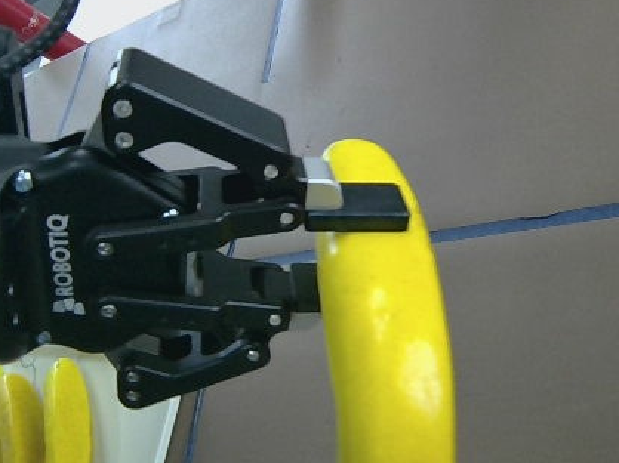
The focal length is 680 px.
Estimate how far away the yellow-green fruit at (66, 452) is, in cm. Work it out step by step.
Real size ≈ 3.9 cm
Edges: (46, 451), (90, 455)
Size in pixels = sqrt((90 - 46)^2 + (455 - 451)^2) = 44 px
Depth = focal length * real size / size in pixels = 680 * 3.9 / 44 = 60.3 cm
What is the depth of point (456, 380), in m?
0.448
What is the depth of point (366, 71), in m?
0.630
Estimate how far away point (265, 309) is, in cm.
23.9
